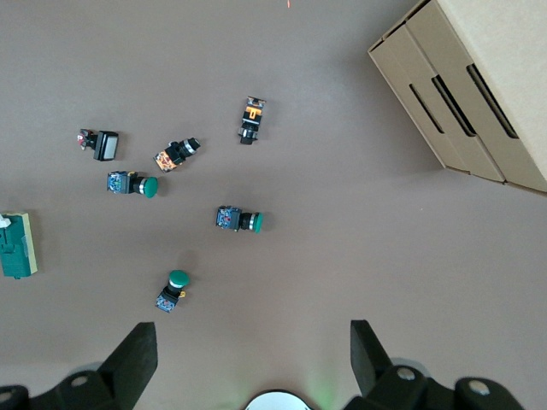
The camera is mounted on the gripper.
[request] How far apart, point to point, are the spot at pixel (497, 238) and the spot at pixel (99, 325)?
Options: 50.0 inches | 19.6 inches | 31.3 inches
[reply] 31.3 inches
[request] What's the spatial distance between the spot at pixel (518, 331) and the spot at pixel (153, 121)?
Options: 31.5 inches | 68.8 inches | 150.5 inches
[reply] 31.5 inches
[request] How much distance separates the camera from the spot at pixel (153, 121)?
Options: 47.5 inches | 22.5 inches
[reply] 22.5 inches
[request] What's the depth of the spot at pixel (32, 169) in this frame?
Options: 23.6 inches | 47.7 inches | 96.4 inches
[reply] 23.6 inches
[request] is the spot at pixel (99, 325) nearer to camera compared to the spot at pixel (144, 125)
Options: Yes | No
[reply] No
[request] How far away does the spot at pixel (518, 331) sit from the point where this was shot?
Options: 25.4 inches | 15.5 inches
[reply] 25.4 inches
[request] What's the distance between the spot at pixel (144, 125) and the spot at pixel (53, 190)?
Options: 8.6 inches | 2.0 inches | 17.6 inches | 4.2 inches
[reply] 8.6 inches
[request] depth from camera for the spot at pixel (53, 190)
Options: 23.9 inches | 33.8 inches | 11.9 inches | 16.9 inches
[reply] 23.9 inches
